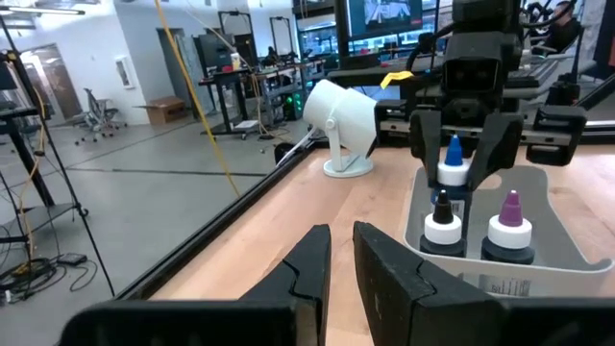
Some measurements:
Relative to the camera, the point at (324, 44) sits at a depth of 468.6 centimeters.
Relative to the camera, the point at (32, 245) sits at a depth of 206.8 centimeters.
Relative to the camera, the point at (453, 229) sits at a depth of 24.4 centimeters.
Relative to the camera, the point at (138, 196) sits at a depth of 281.3 centimeters.
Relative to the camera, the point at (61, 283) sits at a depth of 173.2 centimeters.
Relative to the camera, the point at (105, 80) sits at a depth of 525.7 centimeters.
